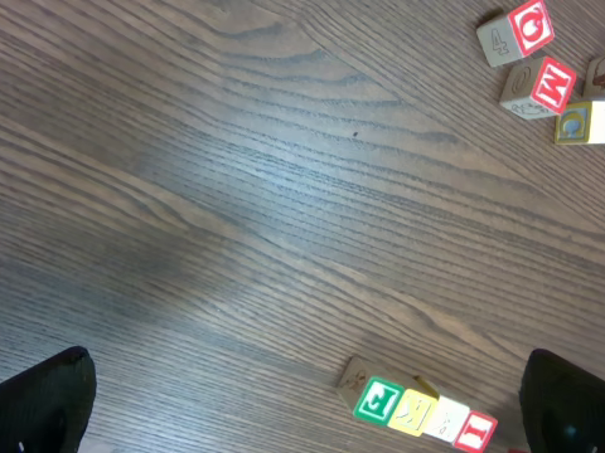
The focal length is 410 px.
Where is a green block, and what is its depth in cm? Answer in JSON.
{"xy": [383, 391], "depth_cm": 27.1}
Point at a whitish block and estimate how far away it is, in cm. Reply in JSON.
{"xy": [591, 120], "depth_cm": 29.1}
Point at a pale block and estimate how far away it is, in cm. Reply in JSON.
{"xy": [537, 89], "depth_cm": 27.3}
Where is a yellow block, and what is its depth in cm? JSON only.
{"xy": [415, 410], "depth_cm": 28.1}
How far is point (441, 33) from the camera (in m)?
0.28
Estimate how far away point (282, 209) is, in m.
0.27
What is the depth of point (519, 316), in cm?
33.7
